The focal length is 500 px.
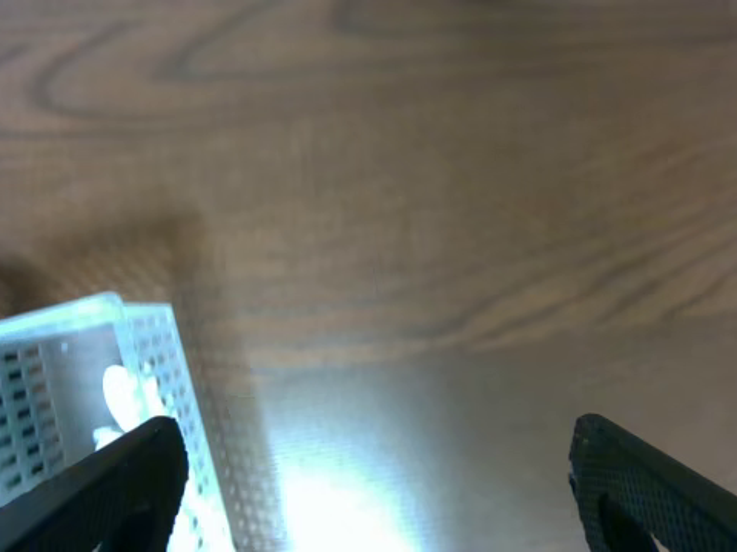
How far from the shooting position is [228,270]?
378 mm

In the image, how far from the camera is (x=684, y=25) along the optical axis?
0.36 metres

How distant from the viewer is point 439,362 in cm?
37.0

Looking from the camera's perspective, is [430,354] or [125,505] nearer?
[125,505]

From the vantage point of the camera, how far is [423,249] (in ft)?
1.22

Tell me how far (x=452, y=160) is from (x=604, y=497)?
12.32 inches

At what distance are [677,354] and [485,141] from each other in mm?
210

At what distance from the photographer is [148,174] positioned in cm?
38.1

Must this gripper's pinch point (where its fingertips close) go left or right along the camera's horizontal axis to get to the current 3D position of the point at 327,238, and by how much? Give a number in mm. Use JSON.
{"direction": "left", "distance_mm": 30}

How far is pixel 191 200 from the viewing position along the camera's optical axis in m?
0.38

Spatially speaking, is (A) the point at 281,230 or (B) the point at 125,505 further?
(A) the point at 281,230

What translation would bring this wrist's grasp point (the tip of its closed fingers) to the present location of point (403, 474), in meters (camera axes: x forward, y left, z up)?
(0.276, -0.026, -0.114)

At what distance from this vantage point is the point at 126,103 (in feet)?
1.25

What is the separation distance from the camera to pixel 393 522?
37.2cm

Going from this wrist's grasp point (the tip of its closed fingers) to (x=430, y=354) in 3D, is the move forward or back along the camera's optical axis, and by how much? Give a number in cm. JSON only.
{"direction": "forward", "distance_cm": 27.5}

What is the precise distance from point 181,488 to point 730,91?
1.430ft

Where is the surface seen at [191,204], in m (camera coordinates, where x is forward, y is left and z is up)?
(0.379, 0.135, 0.055)

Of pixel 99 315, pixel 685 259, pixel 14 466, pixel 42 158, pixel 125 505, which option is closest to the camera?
pixel 125 505

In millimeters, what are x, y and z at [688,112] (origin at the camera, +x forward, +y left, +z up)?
(361, -234, 120)

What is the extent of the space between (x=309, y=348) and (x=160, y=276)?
0.13 m

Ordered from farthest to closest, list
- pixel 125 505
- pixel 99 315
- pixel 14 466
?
pixel 14 466 → pixel 99 315 → pixel 125 505

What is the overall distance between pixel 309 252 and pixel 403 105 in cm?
13.0

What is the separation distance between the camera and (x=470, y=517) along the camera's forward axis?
369 mm

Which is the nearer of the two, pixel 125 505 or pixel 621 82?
pixel 125 505

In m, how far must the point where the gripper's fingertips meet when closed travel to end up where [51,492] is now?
0.05

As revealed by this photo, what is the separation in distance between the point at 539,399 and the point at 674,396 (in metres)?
0.10

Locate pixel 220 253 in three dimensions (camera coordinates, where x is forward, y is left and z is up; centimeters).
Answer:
(37.8, 11.2, 1.7)
